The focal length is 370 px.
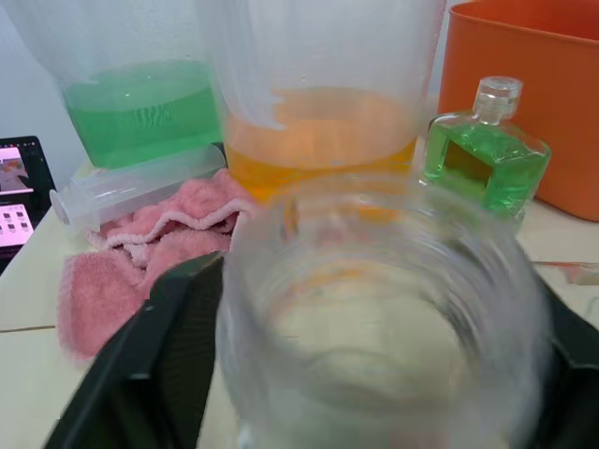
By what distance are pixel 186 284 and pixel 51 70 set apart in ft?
1.136

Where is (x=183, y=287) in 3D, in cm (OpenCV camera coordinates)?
(-2.2, 1.2, 7.3)

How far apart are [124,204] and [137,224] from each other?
23 mm

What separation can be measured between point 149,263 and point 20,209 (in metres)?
0.587

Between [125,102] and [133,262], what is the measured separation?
0.168 metres

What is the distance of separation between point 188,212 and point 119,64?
0.514 ft

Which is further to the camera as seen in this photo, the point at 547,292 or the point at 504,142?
the point at 504,142

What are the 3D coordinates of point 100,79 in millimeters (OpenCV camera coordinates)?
(-180, -131, 333)

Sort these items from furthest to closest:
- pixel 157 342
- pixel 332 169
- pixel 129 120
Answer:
1. pixel 129 120
2. pixel 332 169
3. pixel 157 342

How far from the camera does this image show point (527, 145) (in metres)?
0.275

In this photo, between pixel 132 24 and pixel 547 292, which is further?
pixel 132 24

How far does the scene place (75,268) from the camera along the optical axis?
27.4 cm

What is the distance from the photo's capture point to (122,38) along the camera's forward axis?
1.059 ft

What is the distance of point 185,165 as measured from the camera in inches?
14.00

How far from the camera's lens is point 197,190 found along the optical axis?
0.319 meters

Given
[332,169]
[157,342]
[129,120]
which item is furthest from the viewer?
[129,120]

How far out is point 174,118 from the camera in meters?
0.375

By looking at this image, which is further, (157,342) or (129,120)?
(129,120)

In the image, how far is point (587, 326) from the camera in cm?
6.8

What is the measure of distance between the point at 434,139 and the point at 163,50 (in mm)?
261

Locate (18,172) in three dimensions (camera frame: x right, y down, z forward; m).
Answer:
(-0.495, -0.091, 0.646)

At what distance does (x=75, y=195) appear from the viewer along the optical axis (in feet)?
1.006

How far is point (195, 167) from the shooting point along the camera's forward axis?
35.2 centimetres
